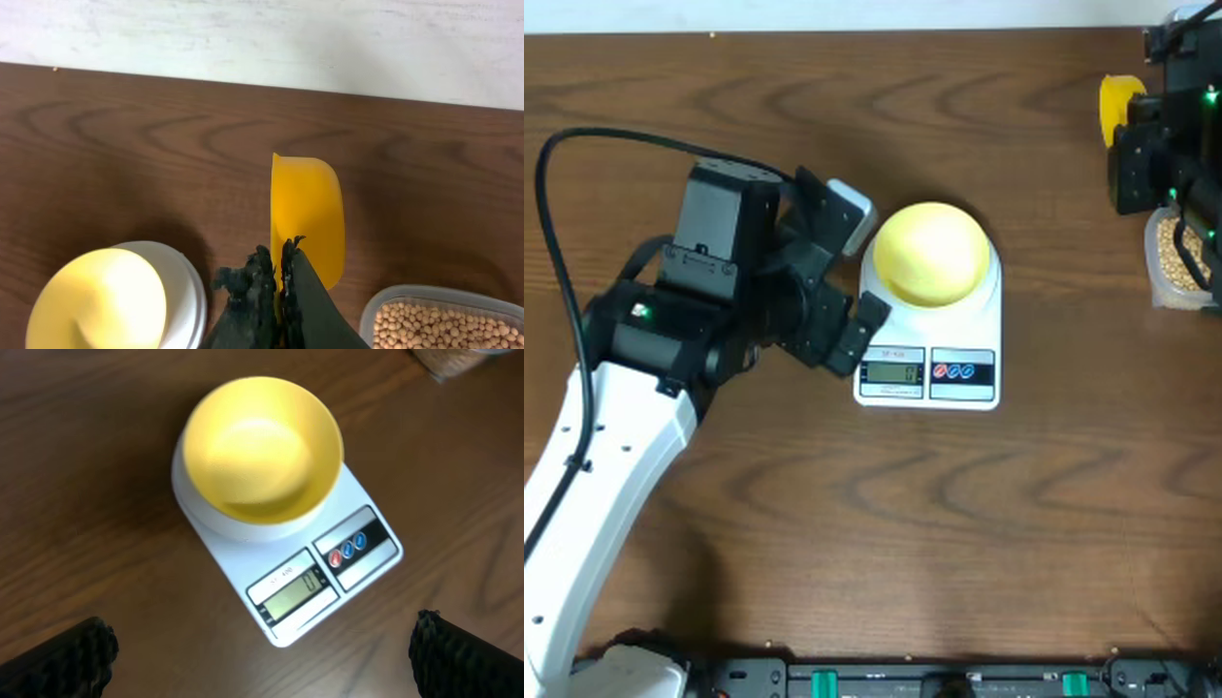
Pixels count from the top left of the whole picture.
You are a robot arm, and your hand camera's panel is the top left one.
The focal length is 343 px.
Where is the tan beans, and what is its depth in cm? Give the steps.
Position in the image: (449, 327)
Opposite edges: (373, 326), (511, 326)
Size in the image = 511 - 373 = 138 px
Real size: about 12.3 cm
Depth = focal length * real size / size in the image = 343 * 12.3 / 138 = 30.6 cm
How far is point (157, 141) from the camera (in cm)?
47.7
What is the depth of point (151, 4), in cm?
42.5
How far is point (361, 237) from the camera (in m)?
0.40
